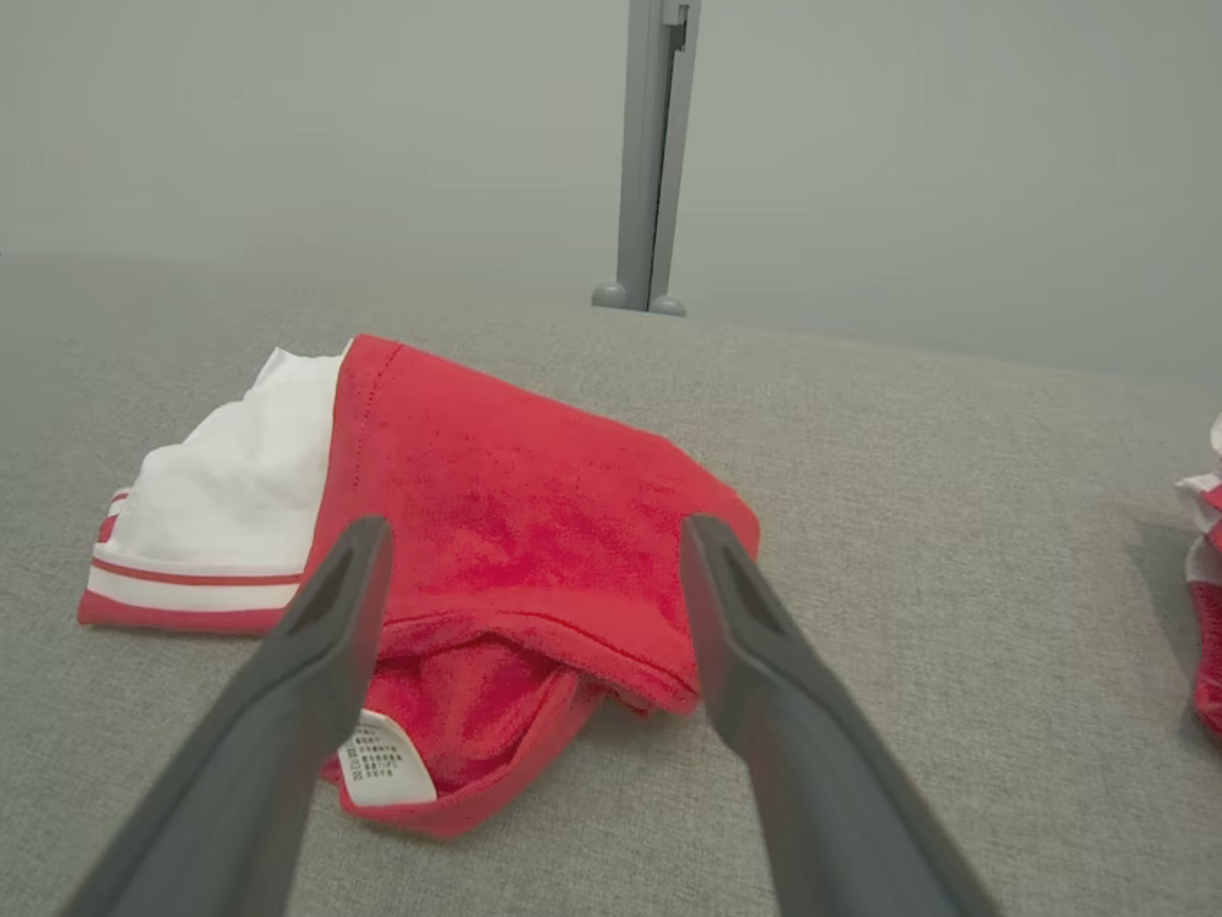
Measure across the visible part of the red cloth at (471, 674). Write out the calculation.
Physical span ~ 13.8 cm
Edge pixels: (416, 829), (568, 406)
Apparent span = sqrt((568 - 416)**2 + (829 - 406)**2) = 449 px
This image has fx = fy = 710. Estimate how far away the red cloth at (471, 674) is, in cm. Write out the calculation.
Distance = focal length * physical span / apparent span = 710 * 13.8 / 449 = 21.8 cm
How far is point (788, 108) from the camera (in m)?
0.600
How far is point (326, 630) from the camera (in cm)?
8.3
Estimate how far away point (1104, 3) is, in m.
0.487
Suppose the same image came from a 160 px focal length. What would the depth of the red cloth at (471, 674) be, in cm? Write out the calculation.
Distance = focal length * physical span / apparent span = 160 * 13.8 / 449 = 4.9 cm
